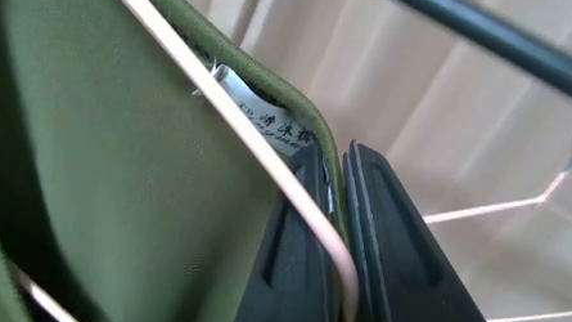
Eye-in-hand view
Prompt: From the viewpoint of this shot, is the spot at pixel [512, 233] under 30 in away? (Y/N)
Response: Y

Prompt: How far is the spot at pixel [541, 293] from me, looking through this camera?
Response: 20.4 in

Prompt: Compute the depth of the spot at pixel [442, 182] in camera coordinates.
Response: 20.0 in

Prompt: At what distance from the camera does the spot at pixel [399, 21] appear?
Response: 17.7 in

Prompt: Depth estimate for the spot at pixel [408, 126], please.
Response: 19.6 in

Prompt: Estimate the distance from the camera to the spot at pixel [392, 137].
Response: 20.1 in

